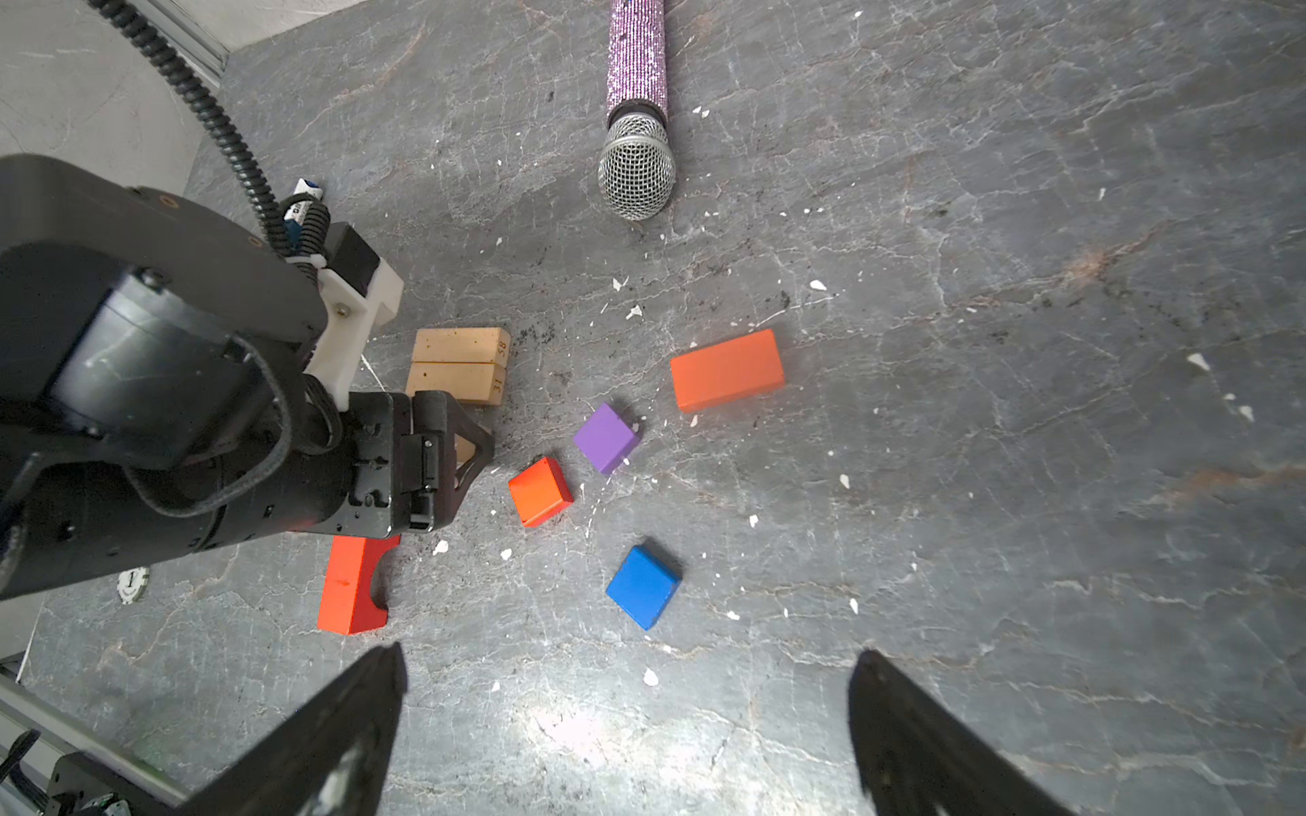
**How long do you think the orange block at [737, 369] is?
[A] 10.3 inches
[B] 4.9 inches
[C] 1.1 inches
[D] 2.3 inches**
D

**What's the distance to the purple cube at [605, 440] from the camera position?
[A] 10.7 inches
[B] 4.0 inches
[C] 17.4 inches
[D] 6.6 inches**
A

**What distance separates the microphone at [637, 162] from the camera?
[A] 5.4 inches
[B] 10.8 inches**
B

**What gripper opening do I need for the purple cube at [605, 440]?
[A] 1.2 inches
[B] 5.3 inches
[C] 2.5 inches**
A

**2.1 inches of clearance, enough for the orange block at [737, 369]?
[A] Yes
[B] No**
A

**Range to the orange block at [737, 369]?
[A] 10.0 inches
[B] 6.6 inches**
A

